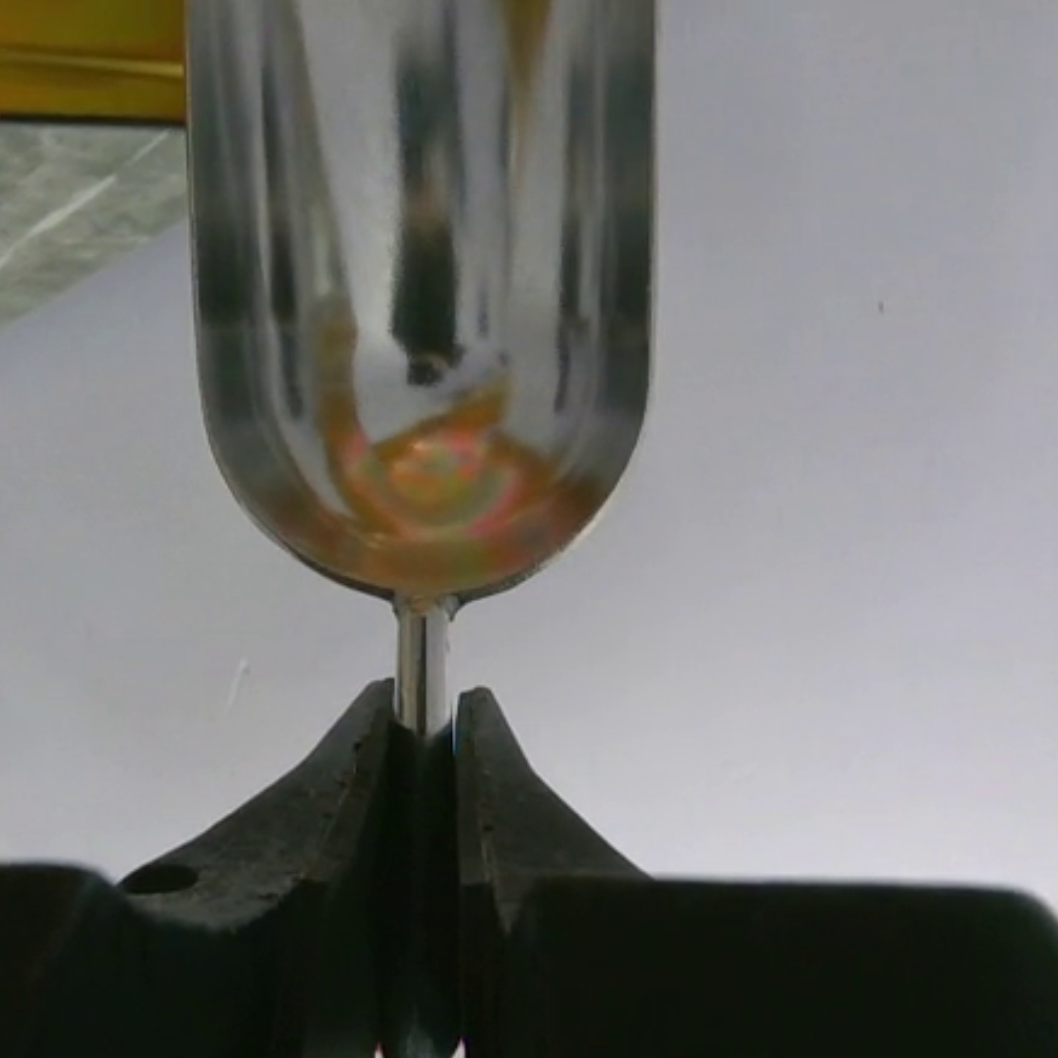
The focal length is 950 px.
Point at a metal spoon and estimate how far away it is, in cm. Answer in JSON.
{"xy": [424, 151], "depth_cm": 11.4}
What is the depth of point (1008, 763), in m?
0.284
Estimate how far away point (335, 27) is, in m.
0.110
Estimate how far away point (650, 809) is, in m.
0.320
